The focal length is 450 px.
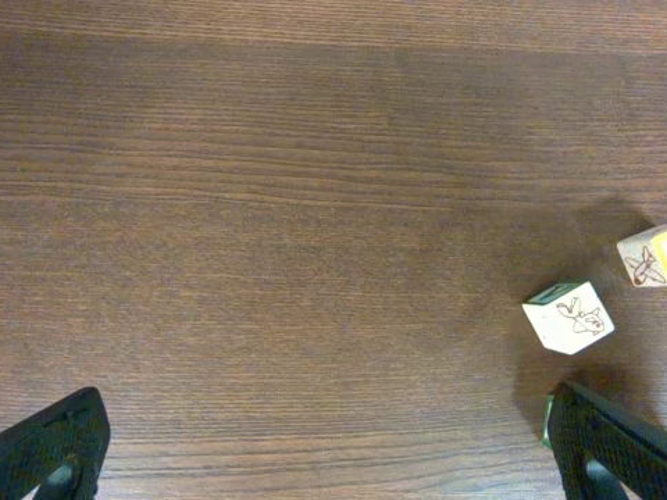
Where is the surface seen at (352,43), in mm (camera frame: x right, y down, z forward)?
(12, -134, 292)

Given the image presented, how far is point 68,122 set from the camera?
0.282 metres

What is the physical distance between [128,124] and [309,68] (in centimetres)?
12.0

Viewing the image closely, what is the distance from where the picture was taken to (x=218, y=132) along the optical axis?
0.284 metres

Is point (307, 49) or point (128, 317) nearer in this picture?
point (128, 317)

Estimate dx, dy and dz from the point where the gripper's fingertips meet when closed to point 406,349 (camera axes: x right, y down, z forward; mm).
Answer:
(46, 26, 179)

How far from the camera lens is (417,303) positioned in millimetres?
277

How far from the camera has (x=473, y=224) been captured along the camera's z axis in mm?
283

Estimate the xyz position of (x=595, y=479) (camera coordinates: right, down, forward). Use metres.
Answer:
(0.047, 0.041, 0.080)

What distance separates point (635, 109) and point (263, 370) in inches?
11.52

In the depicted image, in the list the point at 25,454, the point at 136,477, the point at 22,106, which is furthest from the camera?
the point at 22,106

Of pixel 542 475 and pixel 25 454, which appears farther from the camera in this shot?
pixel 542 475

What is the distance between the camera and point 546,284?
0.921 feet

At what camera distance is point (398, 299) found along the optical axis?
0.277m

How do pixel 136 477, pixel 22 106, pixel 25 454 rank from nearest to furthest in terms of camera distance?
pixel 25 454, pixel 136 477, pixel 22 106

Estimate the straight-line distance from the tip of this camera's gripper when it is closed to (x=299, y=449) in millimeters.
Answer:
192

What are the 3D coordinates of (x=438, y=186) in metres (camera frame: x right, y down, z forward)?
(0.066, -0.040, 0.285)

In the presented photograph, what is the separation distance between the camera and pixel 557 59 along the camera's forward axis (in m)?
0.296

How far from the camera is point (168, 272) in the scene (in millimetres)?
274

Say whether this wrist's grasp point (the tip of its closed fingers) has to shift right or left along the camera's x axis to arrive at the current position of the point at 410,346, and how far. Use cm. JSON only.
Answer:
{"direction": "right", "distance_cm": 4.8}

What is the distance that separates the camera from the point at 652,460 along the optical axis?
67mm

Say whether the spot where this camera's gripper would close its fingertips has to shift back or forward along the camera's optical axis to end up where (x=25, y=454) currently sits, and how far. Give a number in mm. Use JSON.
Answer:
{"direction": "back", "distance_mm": 25}

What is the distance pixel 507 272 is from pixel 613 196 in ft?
0.284

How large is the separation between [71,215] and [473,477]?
0.291 metres

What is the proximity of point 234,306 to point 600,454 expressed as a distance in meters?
0.223

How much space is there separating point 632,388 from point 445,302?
128mm

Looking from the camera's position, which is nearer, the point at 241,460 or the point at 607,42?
the point at 241,460
